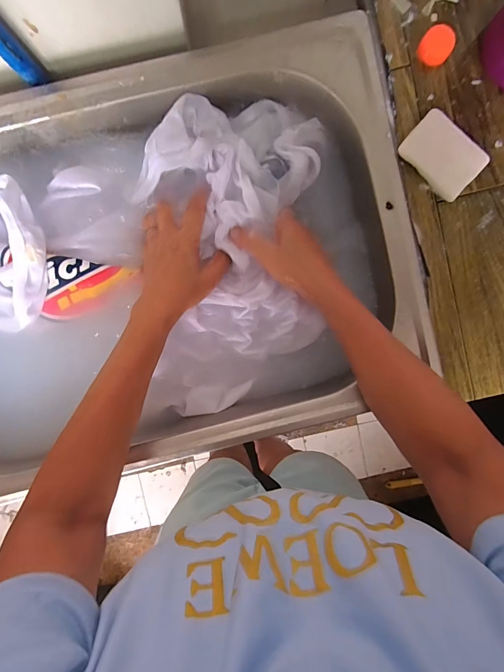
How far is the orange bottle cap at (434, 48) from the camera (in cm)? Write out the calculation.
Edge pixels: (449, 26), (424, 65)
Physical span ≈ 4.7 cm
Apparent span = √((449 − 424)² + (65 − 26)²) = 46 px
Focal length ≈ 340 px
Depth = focal length × physical span ÷ apparent span = 340 × 4.7 ÷ 46 = 34.7 cm
